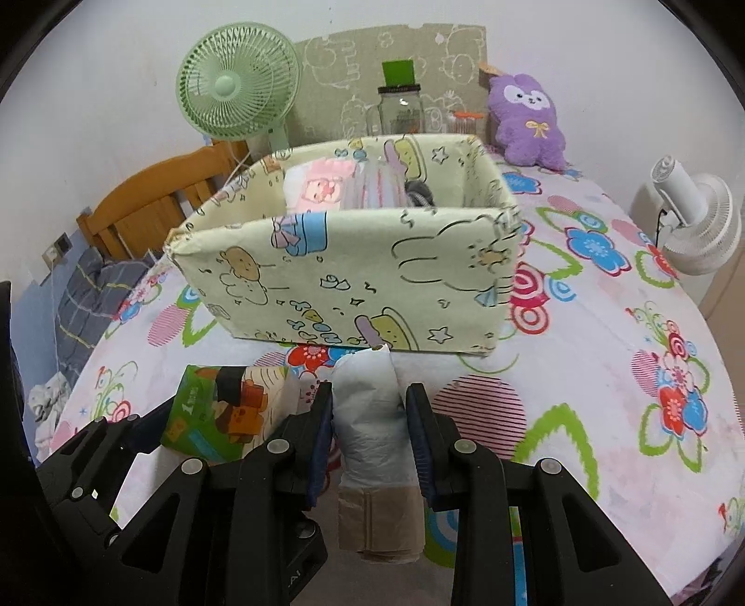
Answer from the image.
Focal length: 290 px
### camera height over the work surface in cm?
14.9 centimetres.

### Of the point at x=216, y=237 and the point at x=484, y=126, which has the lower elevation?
The point at x=484, y=126.

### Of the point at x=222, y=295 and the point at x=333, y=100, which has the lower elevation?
The point at x=222, y=295.

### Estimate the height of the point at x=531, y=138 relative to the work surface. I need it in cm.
5.2 centimetres.

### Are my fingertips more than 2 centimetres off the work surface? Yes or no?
Yes.

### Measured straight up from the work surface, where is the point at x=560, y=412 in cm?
0.0 centimetres.

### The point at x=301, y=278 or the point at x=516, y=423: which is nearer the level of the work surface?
The point at x=516, y=423.

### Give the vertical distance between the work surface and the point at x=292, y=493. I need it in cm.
7.5 centimetres.

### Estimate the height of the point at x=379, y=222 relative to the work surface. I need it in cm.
9.4 centimetres.

